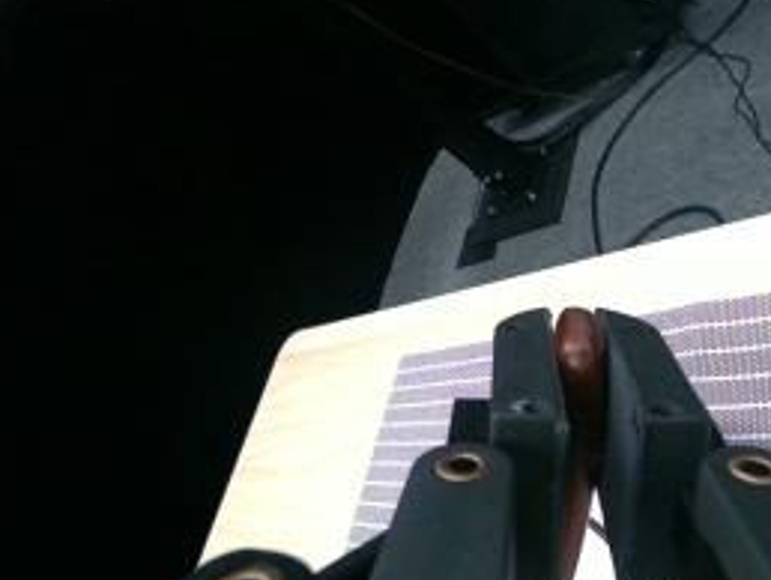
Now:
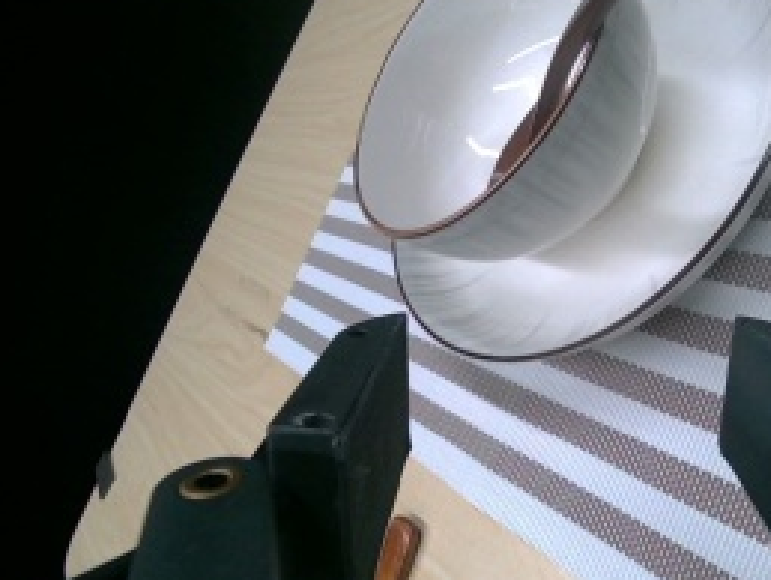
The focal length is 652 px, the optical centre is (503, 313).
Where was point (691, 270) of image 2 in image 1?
out of view
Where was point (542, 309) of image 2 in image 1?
out of view
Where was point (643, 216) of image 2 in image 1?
out of view
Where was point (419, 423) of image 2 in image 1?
out of view
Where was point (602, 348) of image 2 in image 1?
out of view
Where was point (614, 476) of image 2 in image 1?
out of view
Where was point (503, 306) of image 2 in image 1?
out of view
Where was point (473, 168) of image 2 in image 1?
out of view
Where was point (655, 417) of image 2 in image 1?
out of view
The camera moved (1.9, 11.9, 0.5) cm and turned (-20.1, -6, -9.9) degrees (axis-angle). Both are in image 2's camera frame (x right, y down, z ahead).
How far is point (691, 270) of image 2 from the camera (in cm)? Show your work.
Same point in image 1: out of view, so can't triangulate
Depth by eye ≈ 18.1 cm
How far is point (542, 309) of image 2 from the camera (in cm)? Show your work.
Same point in image 1: out of view, so can't triangulate
Depth by eye ≈ 24.3 cm
